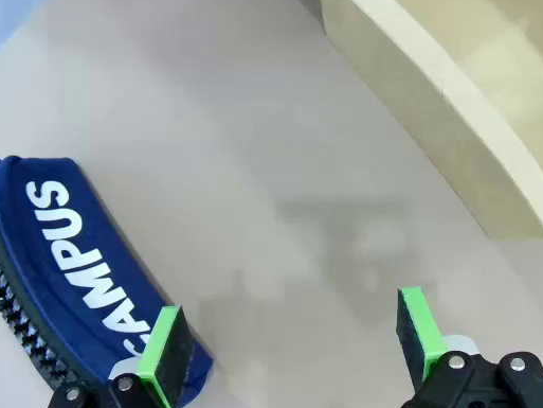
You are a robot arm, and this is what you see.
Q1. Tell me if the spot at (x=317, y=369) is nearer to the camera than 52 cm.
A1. yes

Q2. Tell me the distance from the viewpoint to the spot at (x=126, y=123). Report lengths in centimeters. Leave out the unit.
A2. 28.7

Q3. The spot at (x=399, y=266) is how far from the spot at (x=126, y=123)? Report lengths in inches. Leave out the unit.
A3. 9.1

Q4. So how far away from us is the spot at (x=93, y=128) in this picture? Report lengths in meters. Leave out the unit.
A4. 0.293

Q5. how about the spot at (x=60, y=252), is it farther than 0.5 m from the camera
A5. no

